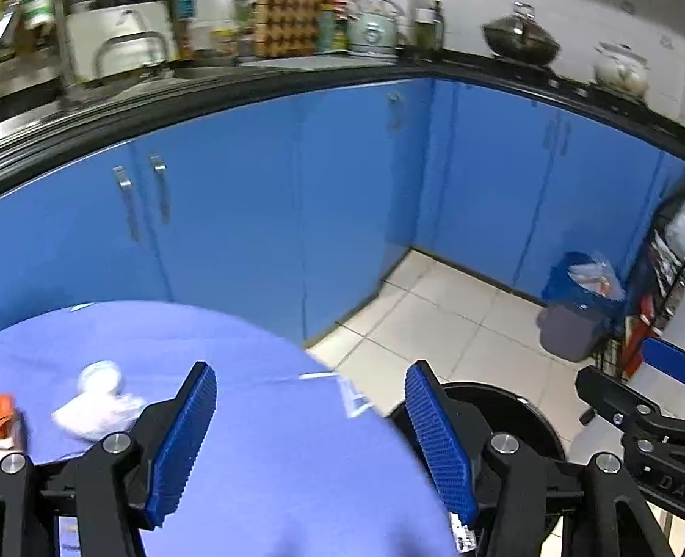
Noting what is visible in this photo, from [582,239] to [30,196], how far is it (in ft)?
4.734

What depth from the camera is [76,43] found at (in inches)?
22.87

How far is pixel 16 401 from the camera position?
0.811 feet

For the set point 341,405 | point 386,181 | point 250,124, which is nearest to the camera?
point 341,405

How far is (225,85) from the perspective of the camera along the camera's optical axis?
1.737ft

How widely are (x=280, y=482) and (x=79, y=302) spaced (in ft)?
1.322

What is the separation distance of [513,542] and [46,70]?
1074mm

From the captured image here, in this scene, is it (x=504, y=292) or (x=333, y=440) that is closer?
(x=333, y=440)

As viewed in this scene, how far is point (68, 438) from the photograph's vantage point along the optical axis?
23.4 cm

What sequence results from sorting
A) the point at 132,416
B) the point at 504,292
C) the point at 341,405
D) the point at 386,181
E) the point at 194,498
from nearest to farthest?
the point at 194,498 → the point at 132,416 → the point at 341,405 → the point at 386,181 → the point at 504,292

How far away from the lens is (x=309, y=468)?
25.1cm

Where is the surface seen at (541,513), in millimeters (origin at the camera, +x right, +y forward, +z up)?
(39, 54, -44)

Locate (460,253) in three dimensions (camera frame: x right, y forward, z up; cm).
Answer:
(47.6, 146.5, 10.2)

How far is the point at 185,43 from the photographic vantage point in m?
0.833

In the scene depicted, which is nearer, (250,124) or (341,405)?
(341,405)

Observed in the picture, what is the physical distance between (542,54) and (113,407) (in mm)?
1535

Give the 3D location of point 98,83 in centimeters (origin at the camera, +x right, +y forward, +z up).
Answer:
(-57.5, 67.8, 47.6)

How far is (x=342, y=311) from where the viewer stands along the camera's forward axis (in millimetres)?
1195

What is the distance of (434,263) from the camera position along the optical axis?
61.08 inches

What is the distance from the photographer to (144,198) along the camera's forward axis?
0.483m

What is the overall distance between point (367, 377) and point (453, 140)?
86.1 centimetres

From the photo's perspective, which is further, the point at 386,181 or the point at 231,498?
the point at 386,181

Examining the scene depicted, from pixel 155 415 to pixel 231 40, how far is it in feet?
3.893
